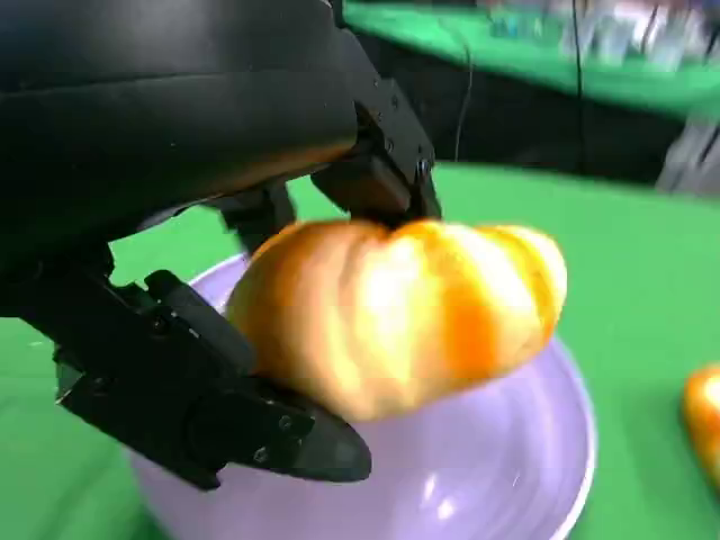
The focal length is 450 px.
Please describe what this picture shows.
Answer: A black robotic gripper holds a bread roll resembling a croissant above a light purple plate on a green surface, with part of a similar item visible at the right edge.
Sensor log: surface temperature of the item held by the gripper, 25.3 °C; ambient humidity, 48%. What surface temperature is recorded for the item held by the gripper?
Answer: 25.3 °C
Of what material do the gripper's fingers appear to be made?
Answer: The gripper's fingers appear to be made of black plastic or metal.
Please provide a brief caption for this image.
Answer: Robotic gripper holding a croissant-like roll over a purple plate
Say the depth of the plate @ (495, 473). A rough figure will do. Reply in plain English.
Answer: Around 177 millimetres.
